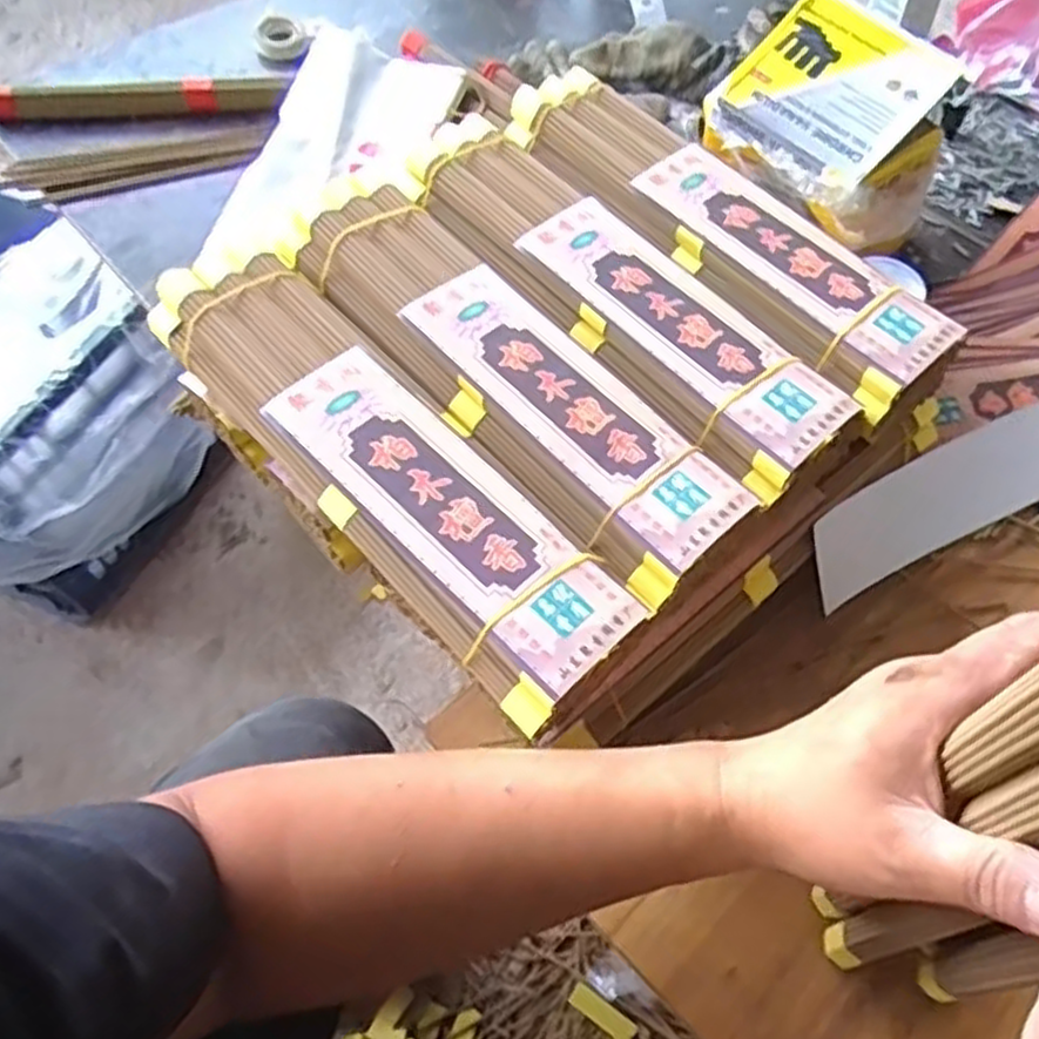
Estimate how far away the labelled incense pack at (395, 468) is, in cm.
43.1
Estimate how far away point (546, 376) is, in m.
0.444
